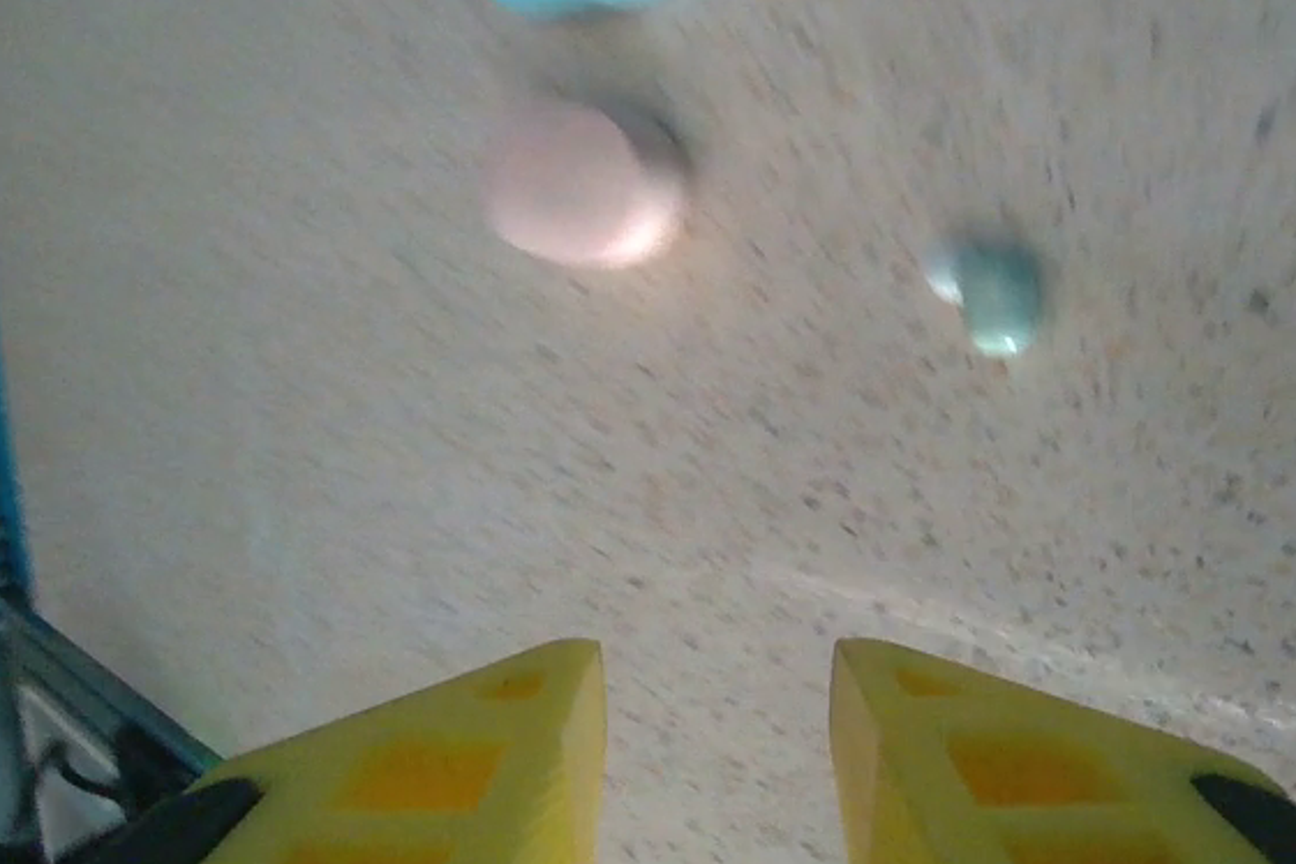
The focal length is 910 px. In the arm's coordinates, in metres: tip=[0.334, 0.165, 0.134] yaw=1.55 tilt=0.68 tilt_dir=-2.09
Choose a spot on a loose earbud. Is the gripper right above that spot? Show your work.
Loose earbud: pixel (994, 294)
Spot straight below the gripper: (1053, 436)
Gap right in the image ~ -0.010 m
Gap up in the image ~ 0.032 m
Image right, in the arm's axes = (cos(yaw), sin(yaw)) = (cos(1.55), sin(1.55)) = (0.021, 1.000)
Image up, in the arm's axes = (-sin(yaw), cos(yaw)) = (-1.000, 0.021)
Move = gap right * image right + gap up * image up = -0.010 * (0.021, 1.000) + 0.032 * (-1.000, 0.021) = (-0.032, -0.009) m
New position = tip + move = (0.334, 0.165) + (-0.032, -0.009) = (0.302, 0.156) m
Length of the move = sqrt((-0.032)**2 + (-0.009)**2) = 0.033 m
Lined up (within 0.02 m)? 0.033 >= 0.02, so no
